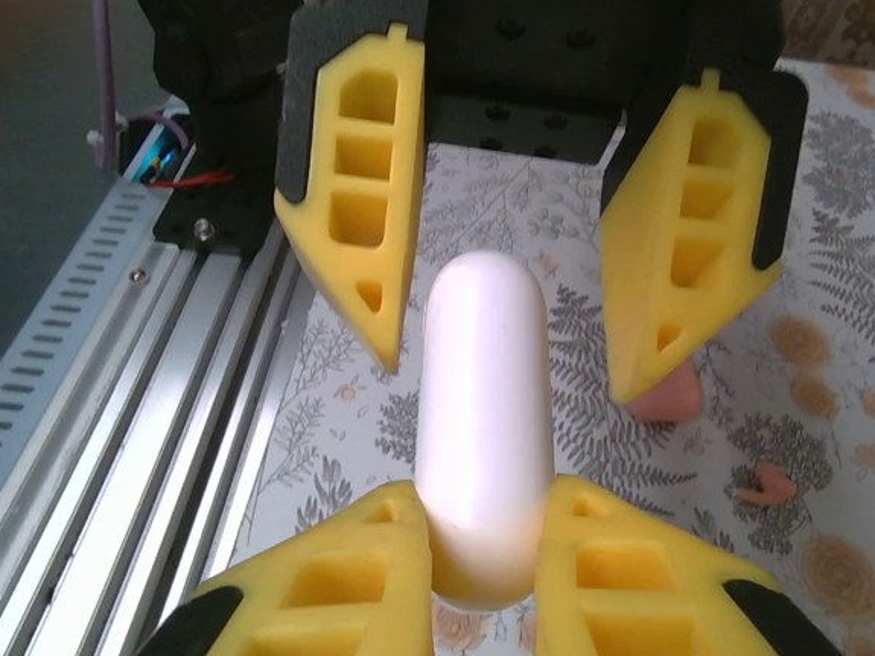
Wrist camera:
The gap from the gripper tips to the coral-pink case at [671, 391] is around 27 cm.
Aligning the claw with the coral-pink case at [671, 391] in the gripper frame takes 11 cm right and 12 cm down.
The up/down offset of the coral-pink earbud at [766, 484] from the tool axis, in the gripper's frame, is 16 cm down.
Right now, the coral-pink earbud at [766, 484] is 29 cm from the gripper tips.
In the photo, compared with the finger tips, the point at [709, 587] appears lower.
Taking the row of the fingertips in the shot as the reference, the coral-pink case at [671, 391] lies above it.
